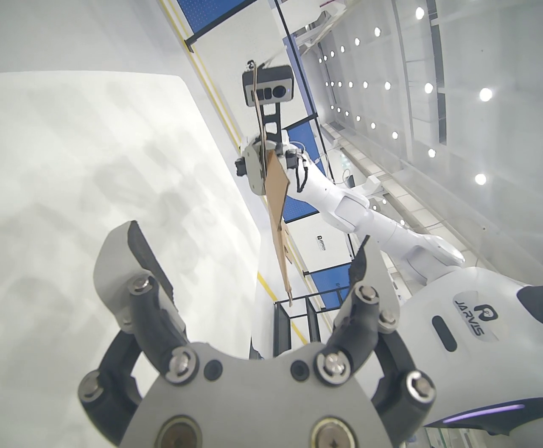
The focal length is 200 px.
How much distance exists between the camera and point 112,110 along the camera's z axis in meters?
0.29

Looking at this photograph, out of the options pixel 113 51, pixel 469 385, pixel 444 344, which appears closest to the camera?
pixel 469 385

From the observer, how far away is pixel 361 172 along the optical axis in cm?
604.2

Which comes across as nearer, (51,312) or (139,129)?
(51,312)

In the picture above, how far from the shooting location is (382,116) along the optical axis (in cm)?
522.4

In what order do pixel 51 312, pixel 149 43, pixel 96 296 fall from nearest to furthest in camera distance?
pixel 51 312 < pixel 96 296 < pixel 149 43

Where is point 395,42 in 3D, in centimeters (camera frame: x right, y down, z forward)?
(282.1, -383.2, 386.0)

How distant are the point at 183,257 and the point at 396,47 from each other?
19.707 feet

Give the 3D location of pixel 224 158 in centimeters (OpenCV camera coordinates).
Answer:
(-42.8, -84.9, 248.7)

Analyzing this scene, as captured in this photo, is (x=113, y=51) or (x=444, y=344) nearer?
(x=444, y=344)

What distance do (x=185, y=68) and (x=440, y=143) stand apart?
15.837ft

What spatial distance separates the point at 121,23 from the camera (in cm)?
134.5

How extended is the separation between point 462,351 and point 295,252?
12.640ft

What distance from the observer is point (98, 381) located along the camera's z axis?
0.06 meters

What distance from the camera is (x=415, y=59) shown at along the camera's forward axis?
3635 millimetres

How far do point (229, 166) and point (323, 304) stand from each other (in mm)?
2833

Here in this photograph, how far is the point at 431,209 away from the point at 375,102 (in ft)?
10.32

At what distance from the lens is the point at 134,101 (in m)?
0.35

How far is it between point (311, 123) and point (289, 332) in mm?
2757

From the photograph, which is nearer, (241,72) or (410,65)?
(241,72)

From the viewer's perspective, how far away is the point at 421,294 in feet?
1.47

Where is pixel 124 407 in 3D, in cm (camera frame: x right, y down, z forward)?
(-4.3, 5.7, 5.9)

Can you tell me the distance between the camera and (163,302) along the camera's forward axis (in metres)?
0.08
